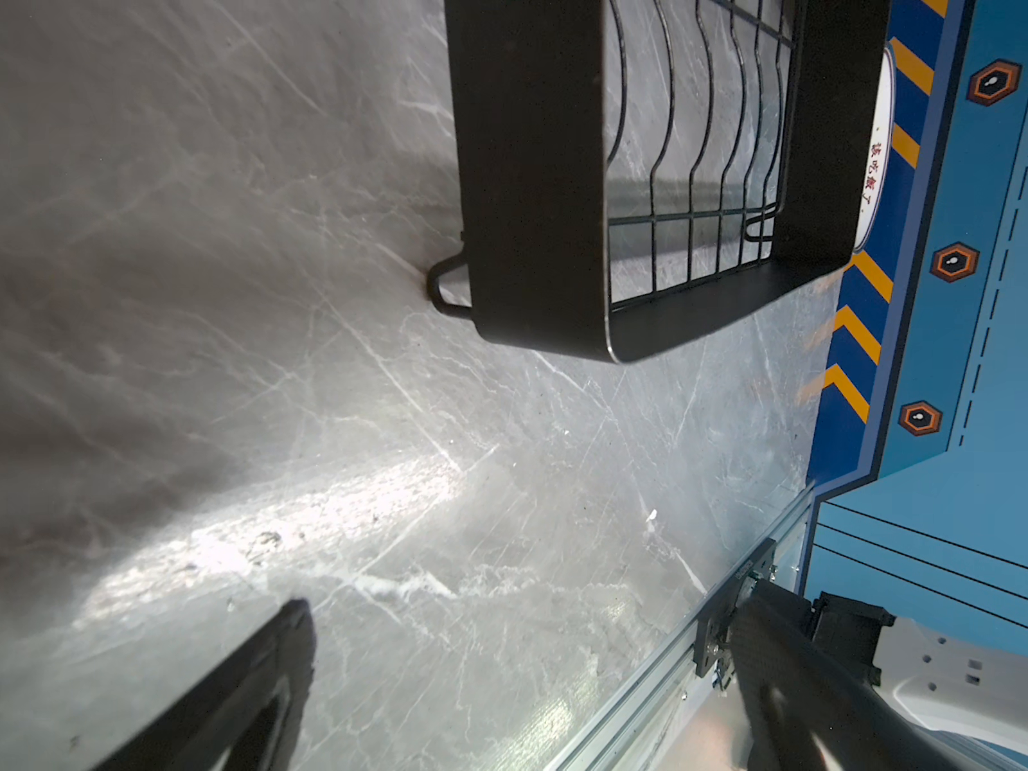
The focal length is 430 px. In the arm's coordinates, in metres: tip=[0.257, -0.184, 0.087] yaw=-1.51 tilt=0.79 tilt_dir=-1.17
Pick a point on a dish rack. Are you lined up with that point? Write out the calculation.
Dish rack: at (664, 130)
Going straight down, the gripper lands at: (365, 498)
Gap right in the image ≈ 0.174 m
Gap up in the image ≈ 0.139 m
Image right, in the arm's axes = (cos(yaw), sin(yaw)) = (cos(-1.51), sin(-1.51)) = (0.061, -0.998)
Image up, in the arm's axes = (-sin(yaw), cos(yaw)) = (0.998, 0.061)
Move = gap right × image right + gap up × image up = 0.174 × (0.061, -0.998) + 0.139 × (0.998, 0.061) = (0.149, -0.165) m
Target = tip + move = (0.257, -0.184) + (0.149, -0.165) = (0.406, -0.349) m
Length of the move = √(0.149² + (-0.165)²) = 0.222 m
Lined up (within 0.02 m)? 0.222 ≥ 0.02, so no
